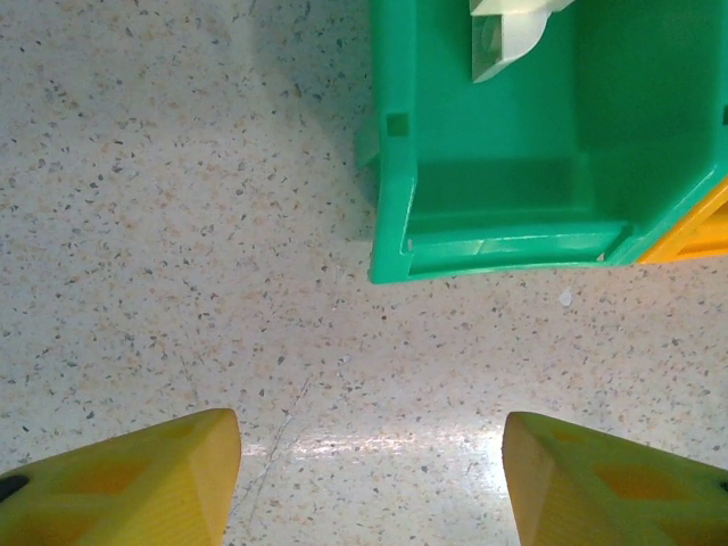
How far is the spot at pixel (526, 515) from where the picture was taken in millimetres? Roughly is fine. Say it as you would aloud.
Eighty-one millimetres.
How far is the spot at pixel (237, 309) from where the picture was taken in millimetres? Roughly is fine. Say it as you would aloud.
Two hundred nine millimetres.
How far is the spot at pixel (221, 109) from where the picture was taken in millimetres? Roughly is fine. Say it as you would aloud.
One hundred ninety-six millimetres.
